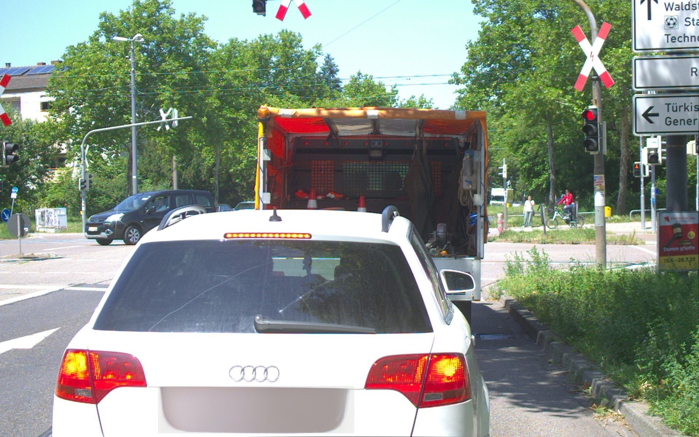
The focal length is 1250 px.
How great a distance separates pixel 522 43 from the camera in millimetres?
67853

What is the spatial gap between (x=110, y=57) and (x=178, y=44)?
4387 millimetres

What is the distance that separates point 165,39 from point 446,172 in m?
62.8

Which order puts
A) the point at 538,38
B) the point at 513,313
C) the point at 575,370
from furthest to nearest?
the point at 538,38 > the point at 513,313 > the point at 575,370

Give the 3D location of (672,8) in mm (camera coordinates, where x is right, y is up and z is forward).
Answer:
(4779, 2998, 18343)

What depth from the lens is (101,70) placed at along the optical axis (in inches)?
2879

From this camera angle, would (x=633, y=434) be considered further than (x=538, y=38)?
No

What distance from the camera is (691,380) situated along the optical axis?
25.0ft

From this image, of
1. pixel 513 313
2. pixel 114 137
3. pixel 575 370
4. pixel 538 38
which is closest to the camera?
pixel 575 370

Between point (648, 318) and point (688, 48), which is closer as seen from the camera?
point (648, 318)

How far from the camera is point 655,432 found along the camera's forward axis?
7691mm

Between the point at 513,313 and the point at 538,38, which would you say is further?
the point at 538,38

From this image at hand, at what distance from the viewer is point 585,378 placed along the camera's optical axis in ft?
33.3

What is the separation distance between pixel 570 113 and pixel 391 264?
72219mm

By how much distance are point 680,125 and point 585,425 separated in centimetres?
1078

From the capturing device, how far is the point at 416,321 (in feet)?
14.6

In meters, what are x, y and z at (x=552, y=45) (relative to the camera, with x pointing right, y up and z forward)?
(10.10, 8.23, 61.42)

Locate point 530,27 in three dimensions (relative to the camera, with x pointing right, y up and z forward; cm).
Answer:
(1001, 1011, 6794)

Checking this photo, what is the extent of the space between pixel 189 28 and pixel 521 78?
2068 cm

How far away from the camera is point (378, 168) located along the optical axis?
1505 centimetres

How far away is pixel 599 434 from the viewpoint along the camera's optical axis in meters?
8.00

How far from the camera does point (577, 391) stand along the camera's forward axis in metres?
9.88

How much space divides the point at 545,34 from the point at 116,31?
3000 cm
